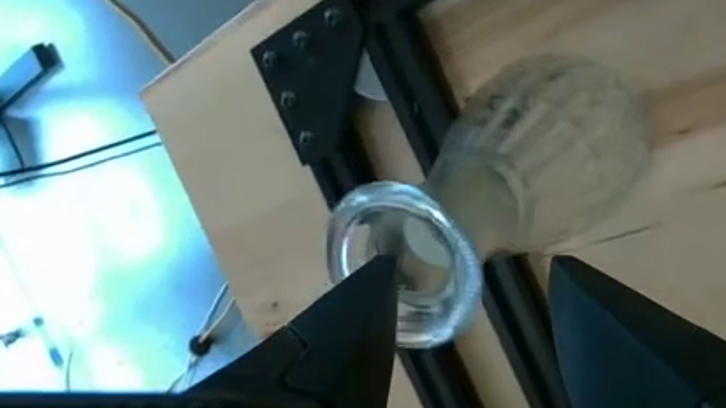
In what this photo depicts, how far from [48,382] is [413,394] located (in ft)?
8.06

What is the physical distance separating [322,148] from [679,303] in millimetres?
169

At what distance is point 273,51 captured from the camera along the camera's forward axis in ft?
0.86

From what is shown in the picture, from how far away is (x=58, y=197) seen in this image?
1966 millimetres

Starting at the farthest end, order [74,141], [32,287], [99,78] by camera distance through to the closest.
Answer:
[32,287], [74,141], [99,78]

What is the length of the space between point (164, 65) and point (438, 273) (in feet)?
5.18

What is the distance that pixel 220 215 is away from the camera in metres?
0.35

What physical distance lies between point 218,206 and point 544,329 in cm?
20.0

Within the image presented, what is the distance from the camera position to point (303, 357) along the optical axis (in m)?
0.07

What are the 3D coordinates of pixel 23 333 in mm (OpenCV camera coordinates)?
(-1290, 493, 2352)

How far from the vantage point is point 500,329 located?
9.84 inches

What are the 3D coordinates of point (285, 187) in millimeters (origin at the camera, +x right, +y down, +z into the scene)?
(-41, -9, 315)

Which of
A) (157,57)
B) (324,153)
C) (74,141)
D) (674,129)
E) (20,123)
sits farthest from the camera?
(20,123)

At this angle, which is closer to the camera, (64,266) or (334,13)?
(334,13)

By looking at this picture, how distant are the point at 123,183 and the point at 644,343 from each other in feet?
6.07

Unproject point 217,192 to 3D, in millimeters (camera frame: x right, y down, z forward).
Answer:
(-84, -7, 345)

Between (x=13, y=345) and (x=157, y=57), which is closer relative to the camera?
(x=157, y=57)

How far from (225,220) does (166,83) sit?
0.09m

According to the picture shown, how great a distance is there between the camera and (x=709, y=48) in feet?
0.62

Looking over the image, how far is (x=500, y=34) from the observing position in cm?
22.9

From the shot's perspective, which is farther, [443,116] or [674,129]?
[443,116]

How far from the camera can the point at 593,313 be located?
8.1 cm

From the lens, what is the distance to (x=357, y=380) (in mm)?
71
